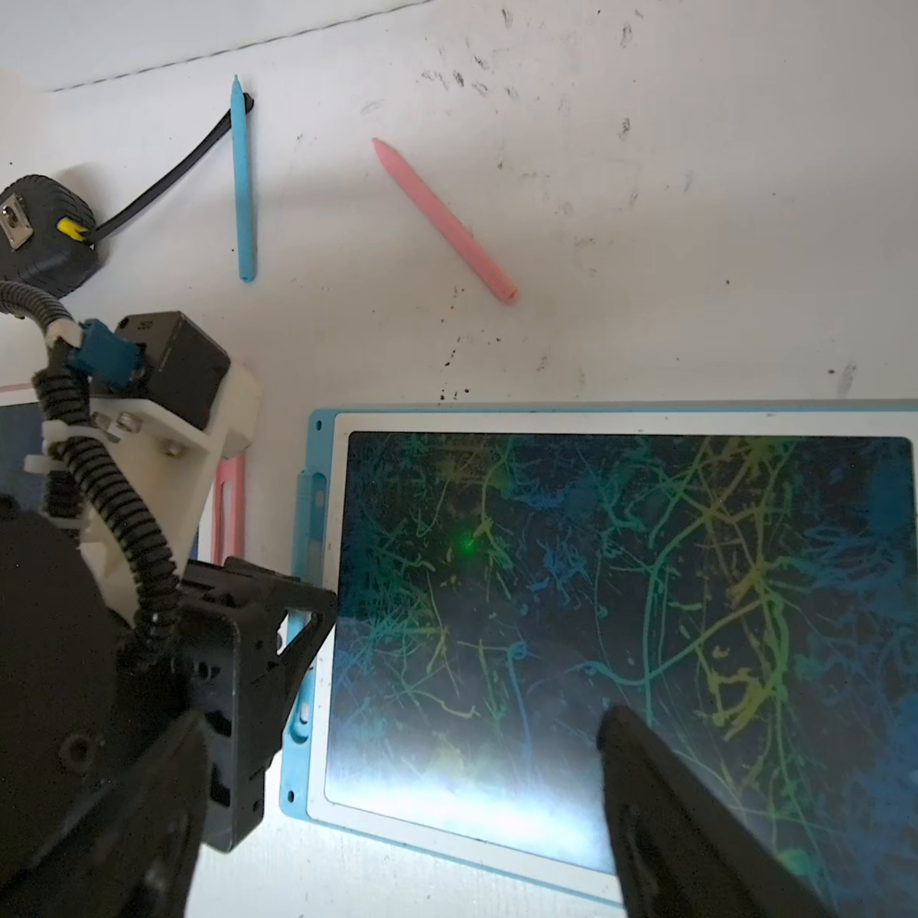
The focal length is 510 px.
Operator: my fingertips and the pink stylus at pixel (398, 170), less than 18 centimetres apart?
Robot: no
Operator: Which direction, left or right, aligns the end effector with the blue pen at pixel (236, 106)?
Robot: left
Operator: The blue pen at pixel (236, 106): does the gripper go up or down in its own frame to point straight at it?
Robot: up
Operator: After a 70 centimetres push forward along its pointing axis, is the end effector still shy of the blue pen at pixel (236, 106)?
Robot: no
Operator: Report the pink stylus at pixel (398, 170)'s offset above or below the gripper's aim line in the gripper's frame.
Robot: 9.1 centimetres up
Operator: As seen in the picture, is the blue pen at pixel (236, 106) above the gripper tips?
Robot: yes
